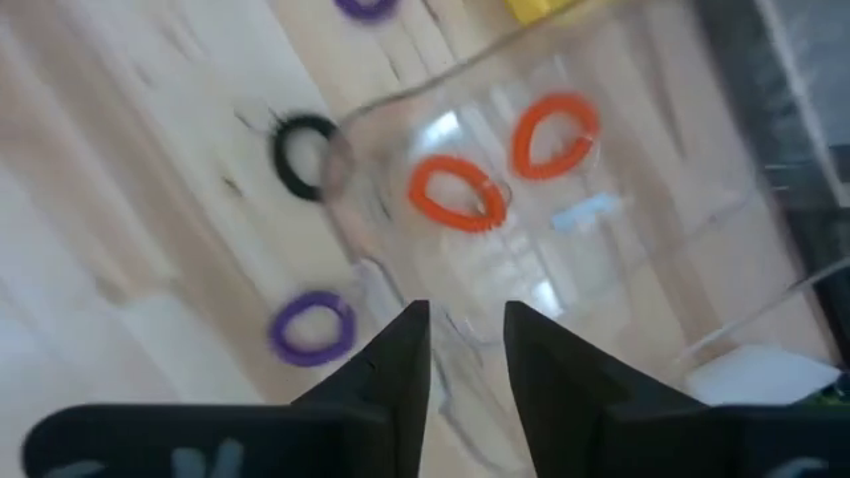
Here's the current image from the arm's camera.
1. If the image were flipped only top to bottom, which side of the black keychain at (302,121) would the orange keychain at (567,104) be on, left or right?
right
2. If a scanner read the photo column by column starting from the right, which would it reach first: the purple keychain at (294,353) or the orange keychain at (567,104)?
the orange keychain
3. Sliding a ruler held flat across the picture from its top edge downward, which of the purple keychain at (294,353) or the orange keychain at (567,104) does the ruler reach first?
the orange keychain
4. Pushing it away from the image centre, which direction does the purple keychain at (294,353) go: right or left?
left
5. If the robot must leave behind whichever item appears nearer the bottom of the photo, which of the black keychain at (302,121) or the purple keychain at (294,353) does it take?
the black keychain
